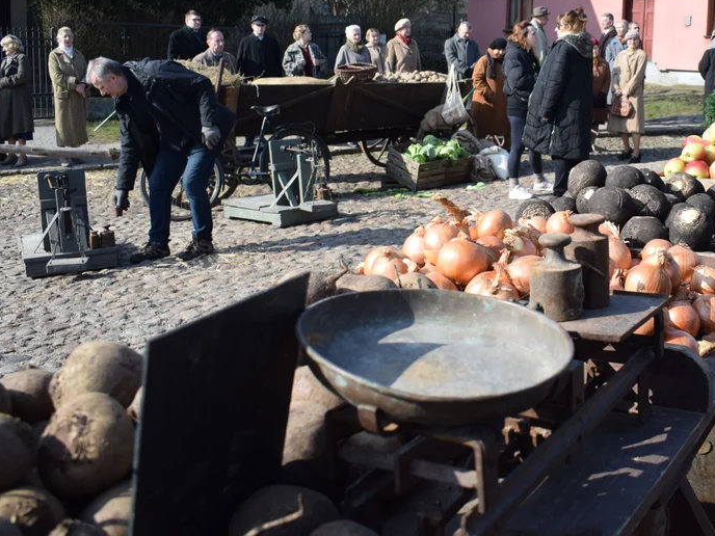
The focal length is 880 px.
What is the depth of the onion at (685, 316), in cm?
320.7
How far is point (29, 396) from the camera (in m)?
2.035
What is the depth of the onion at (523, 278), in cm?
304.5
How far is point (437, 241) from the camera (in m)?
3.492
